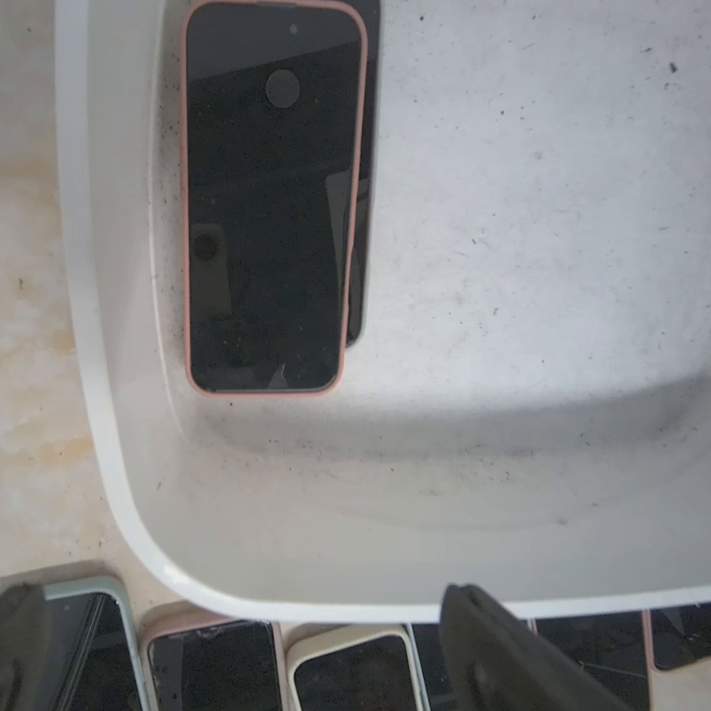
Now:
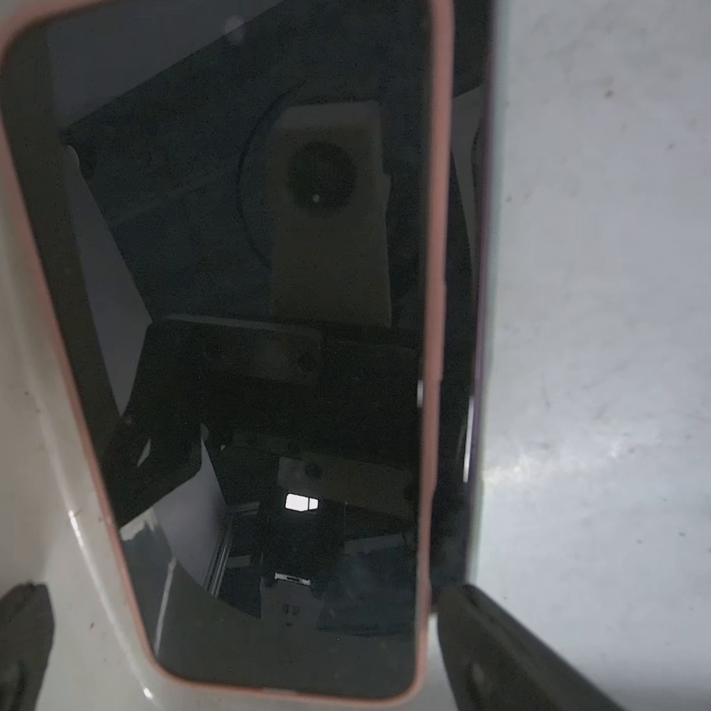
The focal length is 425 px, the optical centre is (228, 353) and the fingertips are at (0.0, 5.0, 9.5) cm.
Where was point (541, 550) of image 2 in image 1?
[392, 323]
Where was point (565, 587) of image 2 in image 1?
[404, 347]
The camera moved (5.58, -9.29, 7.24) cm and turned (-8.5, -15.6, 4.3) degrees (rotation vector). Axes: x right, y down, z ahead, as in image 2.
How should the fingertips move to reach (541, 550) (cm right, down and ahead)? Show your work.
In image 1: (392, 323)
Lens distortion: small
With the camera's turn undone = (392, 323) rotated by (8.5, 15.6, -4.3) degrees = (546, 228)
Parallax in y = 228 - 550 = -322 px
Pixels from centre = 228 - 353 = -125 px
Depth = (focal length * move down - pixels from centre * move ahead) / parallax = (425 * (-9.29) - (-125) * 7.24) / (-322) = (-3948.25 - (-905)) / (-322) = -3043.25 / (-322) = 9.5 cm
Right of the camera ~ 7.0 cm
Down from the camera ~ 4.1 cm
From the fingertips = (right, down, depth) - fingertips = (7.0, 4.1, 9.5) - (0.0, 5.0, 9.5) = (7.0, -0.9, 0.0) cm
Between the fingers? no
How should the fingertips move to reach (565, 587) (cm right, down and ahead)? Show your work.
In image 1: (404, 347)
Lens distortion: small
With the camera's turn undone = (404, 347) rotated by (8.5, 15.6, -4.3) degrees = (562, 255)
Parallax in y = 255 - 587 = -332 px
Pixels from centre = 255 - 353 = -98 px
Depth = (focal length * move down - pixels from centre * move ahead) / parallax = (425 * (-9.29) - (-98) * 7.24) / (-332) = (-3948.25 - (-709.52)) / (-332) = -3238.73 / (-332) = 9.8 cm
Right of the camera ~ 7.8 cm
Down from the camera ~ 5.0 cm
From the fingertips = (right, down, depth) - fingertips = (7.8, 5.0, 9.8) - (0.0, 5.0, 9.5) = (7.8, 0.0, 0.3) cm
Between the fingers? no
